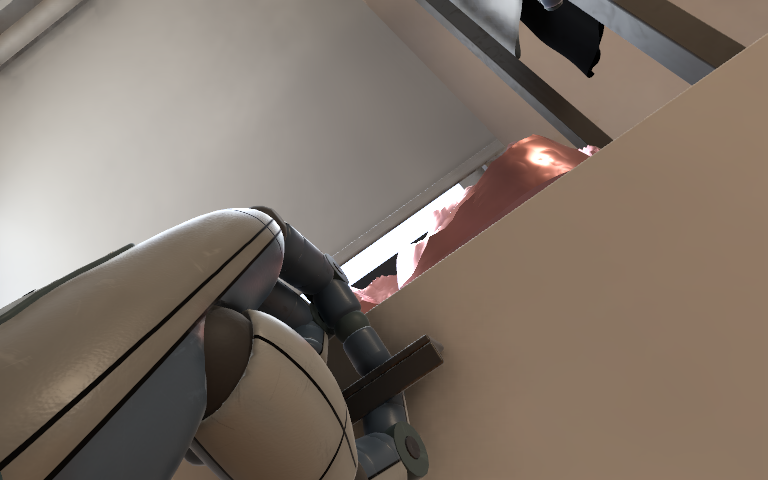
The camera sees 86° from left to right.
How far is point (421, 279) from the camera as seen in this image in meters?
0.172

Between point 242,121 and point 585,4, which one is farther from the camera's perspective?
point 242,121

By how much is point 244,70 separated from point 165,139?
0.941 ft

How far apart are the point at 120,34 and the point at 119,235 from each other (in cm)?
78.5

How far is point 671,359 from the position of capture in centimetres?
13.6

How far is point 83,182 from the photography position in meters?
1.177

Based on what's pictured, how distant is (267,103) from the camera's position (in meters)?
1.052

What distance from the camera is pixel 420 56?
1003 mm

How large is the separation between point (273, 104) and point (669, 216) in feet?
3.374

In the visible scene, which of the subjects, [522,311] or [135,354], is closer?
[135,354]

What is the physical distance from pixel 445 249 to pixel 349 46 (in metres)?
0.925

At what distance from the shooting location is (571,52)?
724 millimetres

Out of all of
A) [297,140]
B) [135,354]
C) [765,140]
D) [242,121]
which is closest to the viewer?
[135,354]

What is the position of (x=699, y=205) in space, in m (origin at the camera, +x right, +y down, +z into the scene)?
(0.114, -0.012, 0.149)

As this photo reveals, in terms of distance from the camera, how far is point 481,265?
16.6 centimetres

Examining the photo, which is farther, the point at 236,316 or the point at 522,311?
the point at 522,311

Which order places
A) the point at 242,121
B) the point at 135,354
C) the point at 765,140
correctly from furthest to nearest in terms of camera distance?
the point at 242,121 → the point at 765,140 → the point at 135,354

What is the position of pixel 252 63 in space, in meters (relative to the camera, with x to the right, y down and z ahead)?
(-0.358, -0.481, 1.124)

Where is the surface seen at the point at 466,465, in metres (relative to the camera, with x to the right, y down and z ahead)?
(0.029, 0.079, 0.144)

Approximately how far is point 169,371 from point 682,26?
0.488 meters

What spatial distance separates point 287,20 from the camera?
114.0 centimetres

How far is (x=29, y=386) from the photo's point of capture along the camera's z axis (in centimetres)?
5.0
